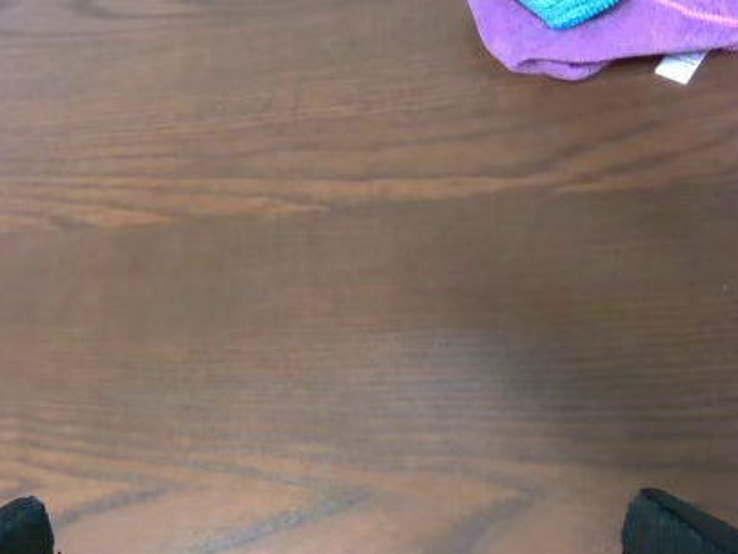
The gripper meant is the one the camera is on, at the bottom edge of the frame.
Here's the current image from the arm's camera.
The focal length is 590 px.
* **the cloth at (x=644, y=28) above/below tool axis (wrist cam):** Up: 87 millimeters.
* **the cloth at (x=644, y=28) sideways distance from gripper:** Right: 182 millimeters.
* **the cloth at (x=644, y=28) offset from fingertips along pointing direction:** 307 millimeters.
